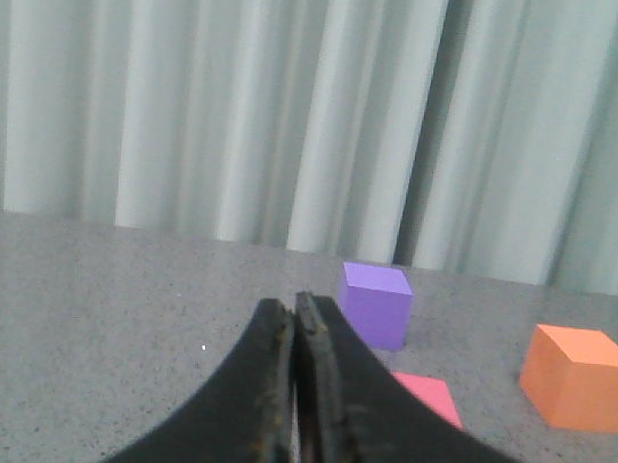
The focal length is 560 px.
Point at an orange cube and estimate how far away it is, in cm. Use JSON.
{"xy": [579, 378], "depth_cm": 43.5}
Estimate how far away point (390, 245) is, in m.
0.754
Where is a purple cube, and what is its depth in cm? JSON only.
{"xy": [376, 294], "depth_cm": 51.1}
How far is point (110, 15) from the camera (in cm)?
69.1
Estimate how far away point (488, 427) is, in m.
0.437
